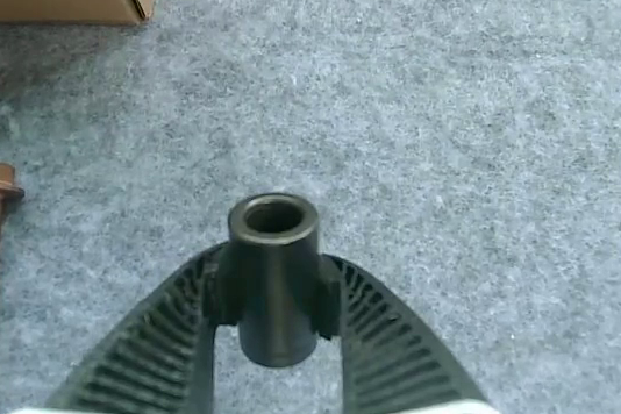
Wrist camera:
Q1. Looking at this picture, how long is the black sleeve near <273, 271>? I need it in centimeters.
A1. 3.9 centimeters.

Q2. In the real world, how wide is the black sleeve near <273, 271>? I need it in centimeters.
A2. 2.2 centimeters.

